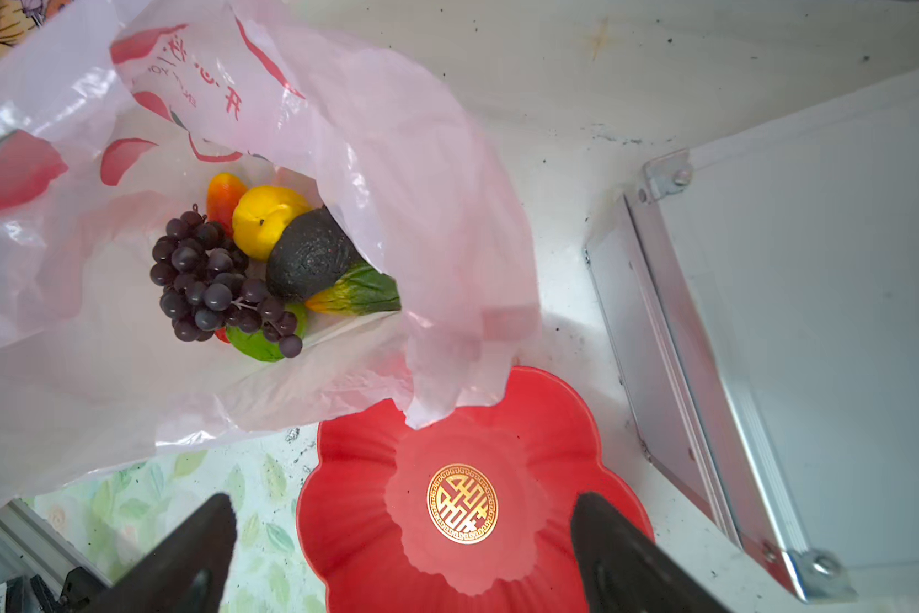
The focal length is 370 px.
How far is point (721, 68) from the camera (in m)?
0.29
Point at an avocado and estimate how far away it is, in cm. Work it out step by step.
Pixel: (313, 255)
Edge pixels: (283, 230), (327, 288)
Size in the image = sqrt((327 - 283)^2 + (288 - 230)^2) = 73 px
Real size: about 5.4 cm
Distance = focal length * real size / size in the image = 370 * 5.4 / 73 = 27.4 cm
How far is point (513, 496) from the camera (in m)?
0.30
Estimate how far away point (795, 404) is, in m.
0.13
